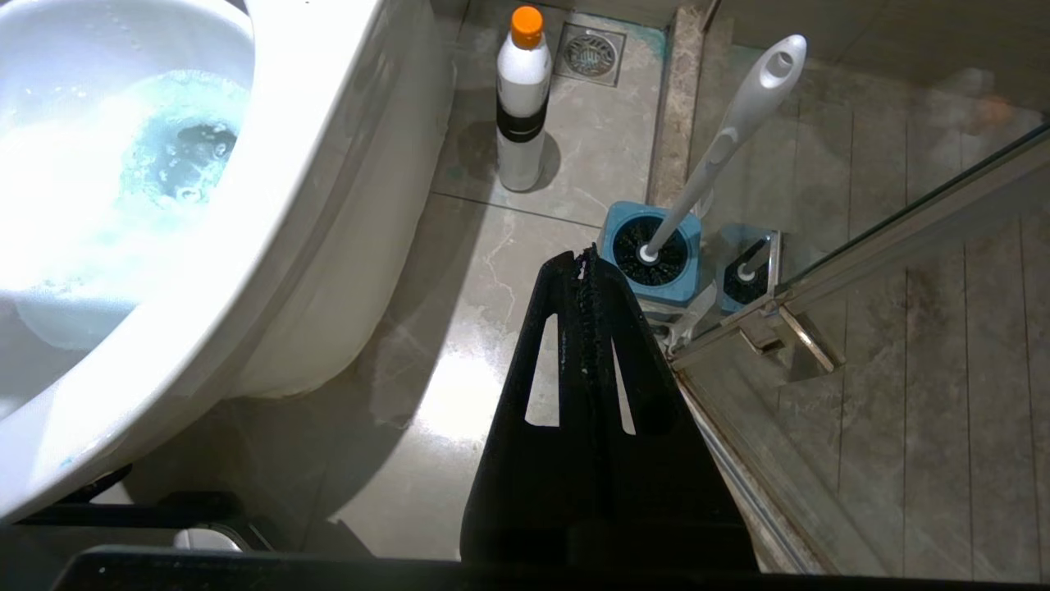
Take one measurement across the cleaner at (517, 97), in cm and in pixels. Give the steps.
Actual size ≈ 5.6 cm
Opposite edges: (496, 97), (548, 99)
Size in the image = √((548 - 496)² + (99 - 97)²) = 52 px
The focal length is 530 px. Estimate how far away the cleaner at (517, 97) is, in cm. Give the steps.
Distance from the camera = focal length · actual size / size in the image = 530 · 5.6 / 52 = 57.1 cm
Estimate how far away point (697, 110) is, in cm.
73.4
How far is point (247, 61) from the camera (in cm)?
43.5
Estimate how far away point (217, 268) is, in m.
0.287
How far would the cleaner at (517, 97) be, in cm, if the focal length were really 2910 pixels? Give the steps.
Distance from the camera = focal length · actual size / size in the image = 2910 · 5.6 / 52 = 313.4 cm
